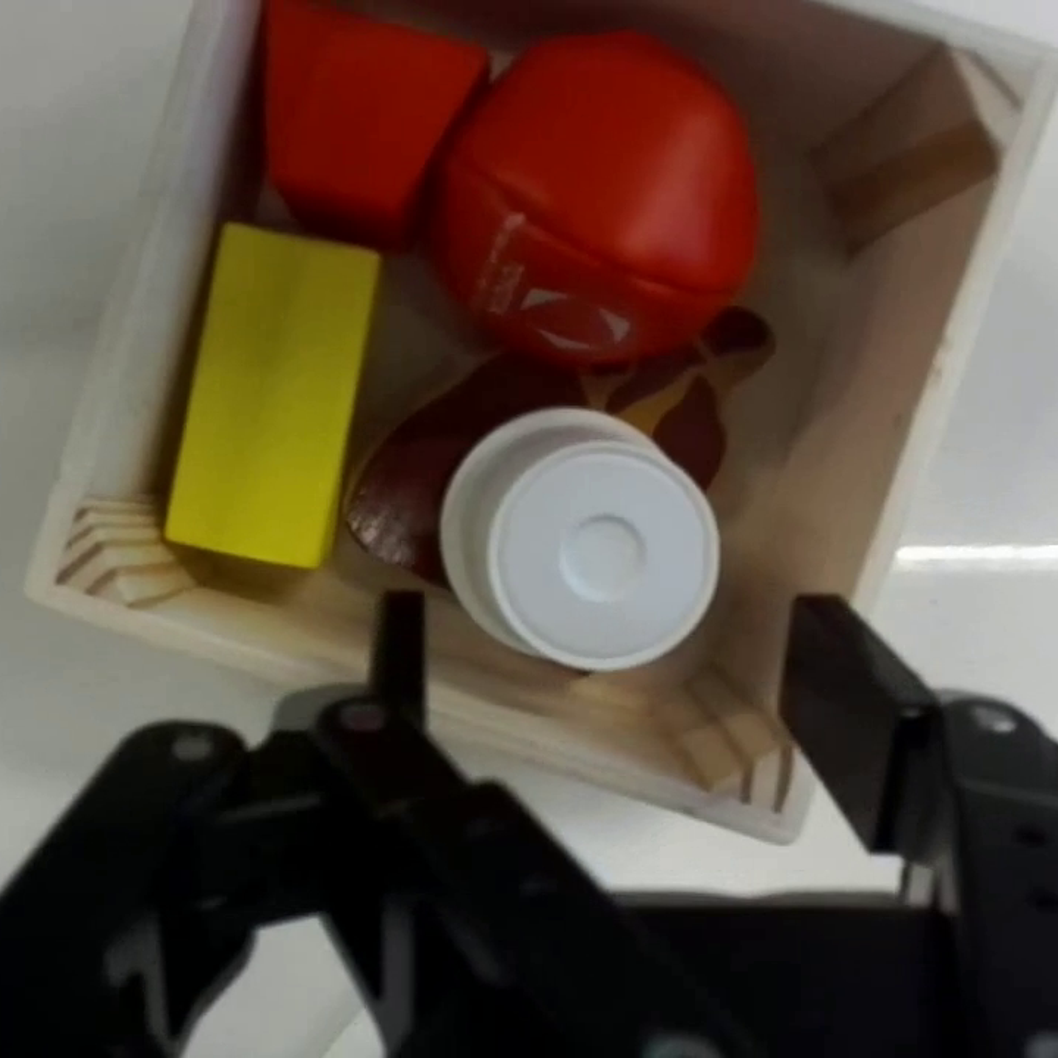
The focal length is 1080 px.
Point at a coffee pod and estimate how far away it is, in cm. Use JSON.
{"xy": [606, 550], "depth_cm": 17.3}
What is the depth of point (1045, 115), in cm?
16.5
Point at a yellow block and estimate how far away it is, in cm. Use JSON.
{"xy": [272, 397], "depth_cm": 20.0}
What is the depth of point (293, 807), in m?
0.115
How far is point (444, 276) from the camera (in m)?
0.205
